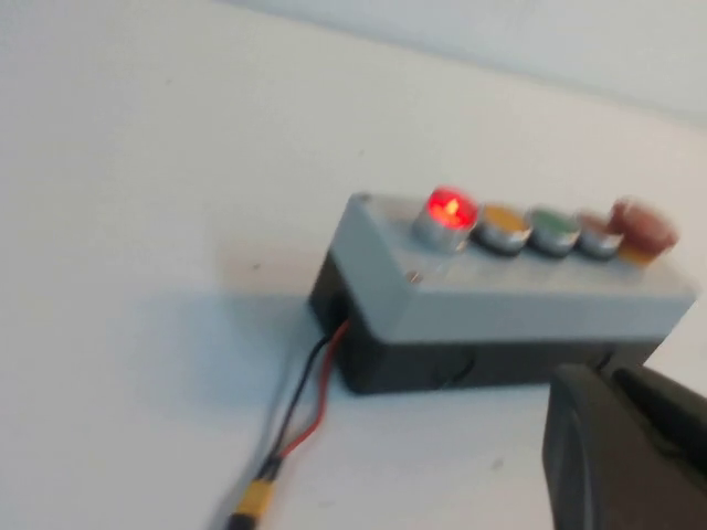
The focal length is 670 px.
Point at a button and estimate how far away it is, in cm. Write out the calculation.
Pixel: (502, 231)
Edges: (480, 222), (527, 238)
Span in pixels = √((527 − 480)² + (238 − 222)²) = 50 px
Physical span ≈ 2.5 cm
Depth = focal length × physical span ÷ span in pixels = 670 × 2.5 ÷ 50 = 33.5 cm
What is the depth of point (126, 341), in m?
0.299
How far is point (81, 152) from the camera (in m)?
0.407
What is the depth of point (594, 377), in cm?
10.7
